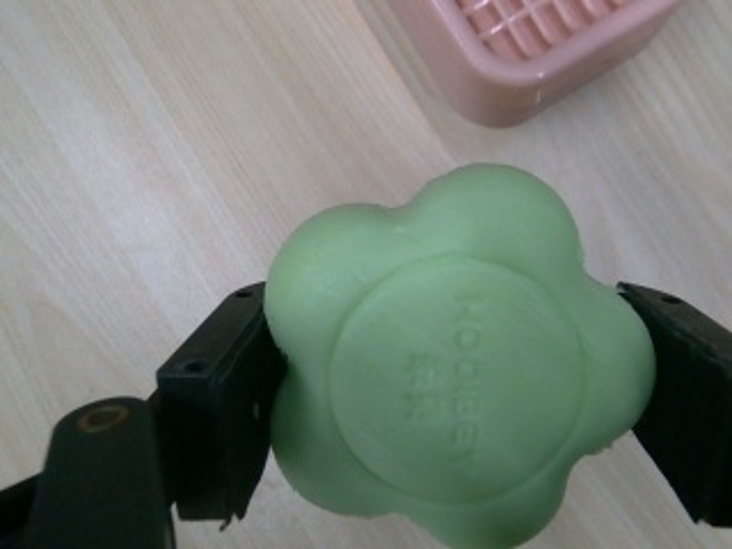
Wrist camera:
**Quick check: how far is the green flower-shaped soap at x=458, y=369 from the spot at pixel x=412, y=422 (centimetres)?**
1.0 centimetres

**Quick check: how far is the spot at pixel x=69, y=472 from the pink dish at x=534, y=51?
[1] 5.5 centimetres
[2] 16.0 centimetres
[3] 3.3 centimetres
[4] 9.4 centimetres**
2

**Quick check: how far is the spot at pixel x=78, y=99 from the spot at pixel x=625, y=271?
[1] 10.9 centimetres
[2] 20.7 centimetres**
2

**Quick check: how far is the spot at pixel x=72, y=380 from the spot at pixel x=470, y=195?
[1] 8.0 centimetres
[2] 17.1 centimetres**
2

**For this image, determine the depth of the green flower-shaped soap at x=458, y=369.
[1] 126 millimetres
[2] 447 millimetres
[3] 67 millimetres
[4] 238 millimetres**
3

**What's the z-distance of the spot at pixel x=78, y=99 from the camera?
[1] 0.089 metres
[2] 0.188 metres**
2

